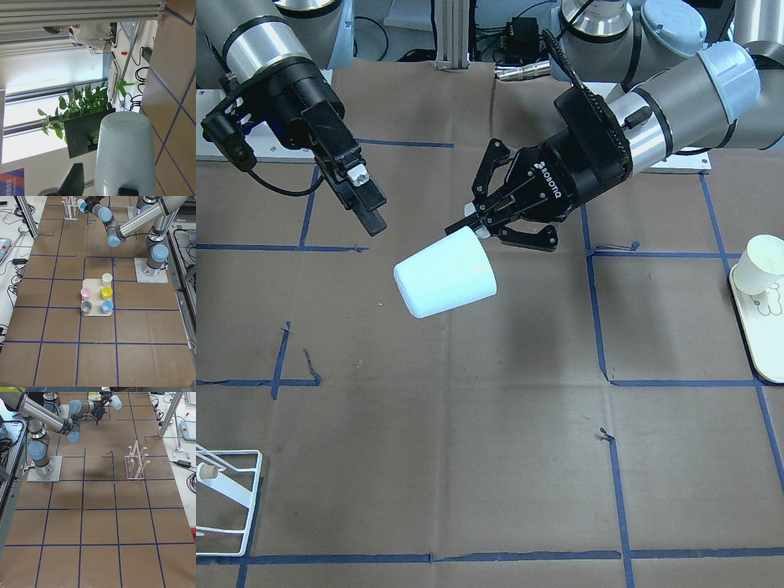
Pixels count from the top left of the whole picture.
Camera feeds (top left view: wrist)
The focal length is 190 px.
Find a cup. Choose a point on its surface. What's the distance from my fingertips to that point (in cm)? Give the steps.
Where the fingertips would meet: at (140, 166), depth ≈ 16.0 cm
Cup: at (125, 153), depth ≈ 21.0 cm
Ahead = object depth − fingertip depth = 21.0 − 16.0 = 5.0 cm
Right of the fingertips ≈ -1.2 cm
Down from the fingertips ≈ 0.4 cm
Distance = √(ahead² + right² + down²) = √(5.0² + (-1.2)² + 0.4²) = 5.2 cm
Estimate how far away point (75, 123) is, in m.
1.09
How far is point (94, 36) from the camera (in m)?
1.65
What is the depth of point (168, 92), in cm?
69.5
